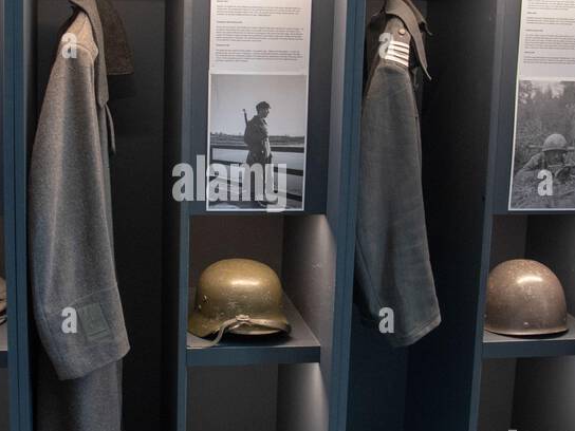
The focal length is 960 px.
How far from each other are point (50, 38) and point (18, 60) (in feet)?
2.37

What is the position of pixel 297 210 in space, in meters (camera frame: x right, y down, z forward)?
(0.03, -0.01, 3.01)

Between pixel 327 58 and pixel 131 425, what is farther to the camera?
pixel 131 425

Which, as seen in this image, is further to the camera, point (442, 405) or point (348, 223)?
point (442, 405)

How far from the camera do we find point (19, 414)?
2855mm

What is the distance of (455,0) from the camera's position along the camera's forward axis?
330 centimetres

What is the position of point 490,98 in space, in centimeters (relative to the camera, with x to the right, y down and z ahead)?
(63, -36, 303)

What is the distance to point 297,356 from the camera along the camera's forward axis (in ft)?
9.98

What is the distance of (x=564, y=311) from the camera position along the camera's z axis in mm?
3314

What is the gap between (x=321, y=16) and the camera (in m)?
2.93

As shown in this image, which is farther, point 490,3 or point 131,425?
point 131,425

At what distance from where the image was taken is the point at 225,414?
148 inches

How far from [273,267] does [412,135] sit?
2.91 ft

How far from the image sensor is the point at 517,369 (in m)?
3.96

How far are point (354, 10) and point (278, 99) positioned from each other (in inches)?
13.7

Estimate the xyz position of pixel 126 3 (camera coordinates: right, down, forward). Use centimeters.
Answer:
(-57, -75, 340)

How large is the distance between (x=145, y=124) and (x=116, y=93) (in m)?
0.15

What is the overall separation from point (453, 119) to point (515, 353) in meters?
0.80

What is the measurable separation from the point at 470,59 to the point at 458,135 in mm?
255

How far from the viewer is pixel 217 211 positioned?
9.60 ft

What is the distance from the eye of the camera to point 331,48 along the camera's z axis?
295cm
